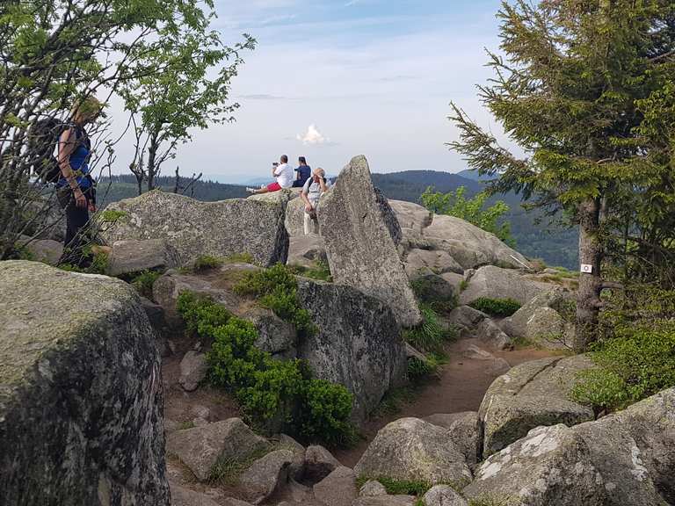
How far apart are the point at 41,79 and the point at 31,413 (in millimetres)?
5811

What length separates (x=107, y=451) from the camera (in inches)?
157

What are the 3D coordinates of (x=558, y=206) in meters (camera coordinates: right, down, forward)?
(5.97, -1.25, 16.44)

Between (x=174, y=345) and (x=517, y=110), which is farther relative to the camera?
(x=517, y=110)

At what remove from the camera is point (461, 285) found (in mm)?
23781

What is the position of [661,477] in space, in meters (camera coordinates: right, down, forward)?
(4.34, 3.01, 8.16)

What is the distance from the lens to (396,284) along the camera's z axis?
17062 mm

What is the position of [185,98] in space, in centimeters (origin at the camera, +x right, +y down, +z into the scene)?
(-651, -658, 2598)

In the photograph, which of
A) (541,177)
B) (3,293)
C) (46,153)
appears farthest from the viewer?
(541,177)

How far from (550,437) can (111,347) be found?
5538 mm

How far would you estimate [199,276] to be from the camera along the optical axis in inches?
484

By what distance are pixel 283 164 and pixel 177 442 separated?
21.5 m

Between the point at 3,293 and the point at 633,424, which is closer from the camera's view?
the point at 3,293

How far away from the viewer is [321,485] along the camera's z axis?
8.45 metres

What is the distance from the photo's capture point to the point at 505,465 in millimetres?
7535

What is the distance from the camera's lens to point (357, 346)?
13461mm

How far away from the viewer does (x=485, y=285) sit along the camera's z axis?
23328 millimetres

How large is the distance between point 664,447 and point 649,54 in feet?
32.8

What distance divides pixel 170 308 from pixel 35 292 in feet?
22.6

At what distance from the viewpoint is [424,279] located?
21656 mm

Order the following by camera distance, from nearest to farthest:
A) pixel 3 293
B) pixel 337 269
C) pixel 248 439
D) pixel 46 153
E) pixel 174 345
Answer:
pixel 3 293 → pixel 46 153 → pixel 248 439 → pixel 174 345 → pixel 337 269

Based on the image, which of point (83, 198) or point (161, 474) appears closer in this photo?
point (161, 474)

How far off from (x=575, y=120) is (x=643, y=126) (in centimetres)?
148
